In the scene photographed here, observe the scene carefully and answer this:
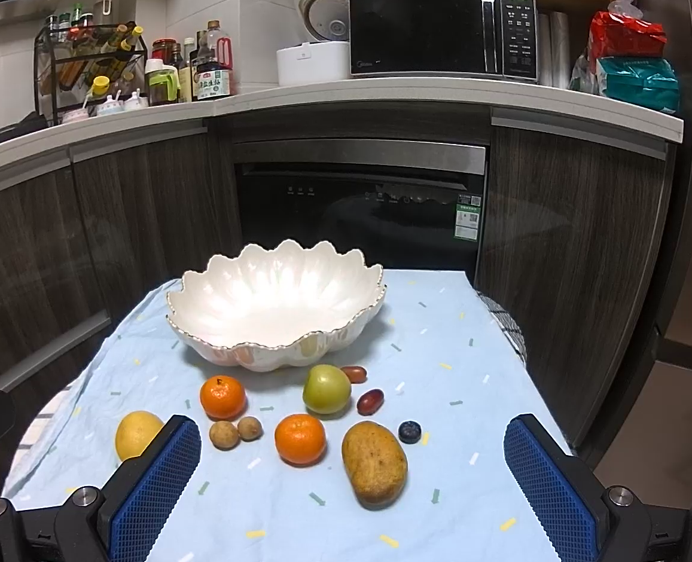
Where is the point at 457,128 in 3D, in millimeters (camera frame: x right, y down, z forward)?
(190, -266, 581)

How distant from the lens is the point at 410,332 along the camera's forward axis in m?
0.471

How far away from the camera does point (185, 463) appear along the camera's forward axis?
9.2 cm

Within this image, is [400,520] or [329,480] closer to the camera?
[400,520]

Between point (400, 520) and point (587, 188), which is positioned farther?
point (587, 188)

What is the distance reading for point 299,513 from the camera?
0.792 ft

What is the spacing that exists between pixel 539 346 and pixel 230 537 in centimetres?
64.8

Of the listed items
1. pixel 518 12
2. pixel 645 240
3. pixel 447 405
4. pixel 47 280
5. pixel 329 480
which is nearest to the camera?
pixel 329 480

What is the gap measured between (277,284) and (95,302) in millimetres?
414

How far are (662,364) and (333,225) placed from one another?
0.697 metres

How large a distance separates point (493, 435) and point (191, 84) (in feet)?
3.678

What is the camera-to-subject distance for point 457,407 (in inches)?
13.39

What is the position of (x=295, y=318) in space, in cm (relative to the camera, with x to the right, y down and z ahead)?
(-7.2, 5.2, 51.6)

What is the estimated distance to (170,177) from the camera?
74.4cm

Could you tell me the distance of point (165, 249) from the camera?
77.7 centimetres

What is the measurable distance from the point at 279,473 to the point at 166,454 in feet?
0.755

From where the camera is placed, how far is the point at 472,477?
0.262 meters

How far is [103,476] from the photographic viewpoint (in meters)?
0.253

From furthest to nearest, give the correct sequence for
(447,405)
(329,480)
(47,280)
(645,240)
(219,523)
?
(47,280), (645,240), (447,405), (329,480), (219,523)

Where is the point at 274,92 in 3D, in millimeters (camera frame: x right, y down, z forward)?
(-148, -391, 684)

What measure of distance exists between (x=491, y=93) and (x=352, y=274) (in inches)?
14.40

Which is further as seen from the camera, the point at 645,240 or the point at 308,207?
the point at 308,207

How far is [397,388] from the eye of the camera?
0.375m
